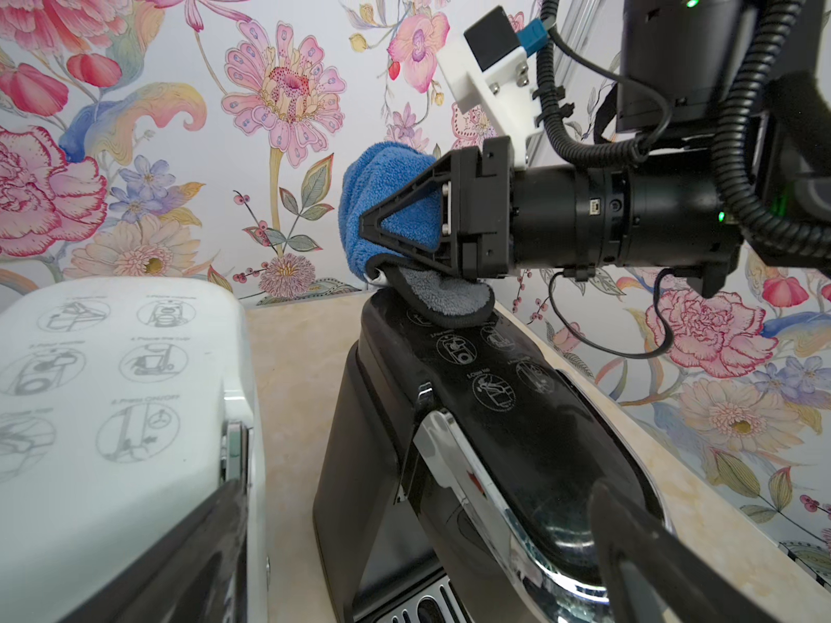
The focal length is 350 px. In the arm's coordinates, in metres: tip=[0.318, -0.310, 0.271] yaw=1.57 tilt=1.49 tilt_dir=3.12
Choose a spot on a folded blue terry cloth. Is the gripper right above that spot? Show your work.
Folded blue terry cloth: pixel (378, 177)
Going straight down, the gripper lands at: (397, 551)
Offset right in the picture ≈ -0.035 m
Offset up in the picture ≈ 0.176 m
Picture right, in the arm's axes = (cos(yaw), sin(yaw)) = (cos(1.57), sin(1.57)) = (0.001, 1.000)
Picture up, in the arm's axes = (-sin(yaw), cos(yaw)) = (-1.000, 0.001)
Move = offset right · picture right + offset up · picture up = -0.035 · (0.001, 1.000) + 0.176 · (-1.000, 0.001) = (-0.176, -0.035) m
New position = tip + move = (0.318, -0.310) + (-0.176, -0.035) = (0.142, -0.345) m
Length of the move = √((-0.176)² + (-0.035)²) = 0.179 m
Lined up (within 0.02 m)? 0.179 ≥ 0.02, so no
